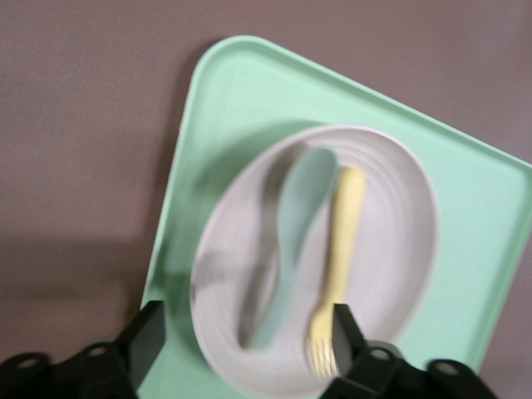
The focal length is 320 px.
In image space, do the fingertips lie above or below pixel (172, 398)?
The fingertips appear above pixel (172, 398) in the picture.
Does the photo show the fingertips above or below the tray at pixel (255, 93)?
The fingertips appear below the tray at pixel (255, 93) in the photo.
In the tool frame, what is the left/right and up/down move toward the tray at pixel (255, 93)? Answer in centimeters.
To line the gripper up with the tray at pixel (255, 93) in its own frame, it should move 0.3 cm right and 12.4 cm up.
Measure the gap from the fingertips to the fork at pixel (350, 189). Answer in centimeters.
The fingertips are 11.4 cm from the fork at pixel (350, 189).
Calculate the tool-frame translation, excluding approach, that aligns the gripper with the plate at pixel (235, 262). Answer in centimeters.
To center the plate at pixel (235, 262) on the tool axis, the gripper moves 1.0 cm left and 2.3 cm up.
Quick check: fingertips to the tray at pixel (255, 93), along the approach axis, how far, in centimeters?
Still 3.6 cm.
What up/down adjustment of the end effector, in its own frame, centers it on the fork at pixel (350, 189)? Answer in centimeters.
The up/down move of the end effector in its own frame that lines it up with the fork at pixel (350, 189) is 6.7 cm up.
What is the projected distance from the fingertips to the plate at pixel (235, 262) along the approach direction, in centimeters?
That'd be 3.6 cm.
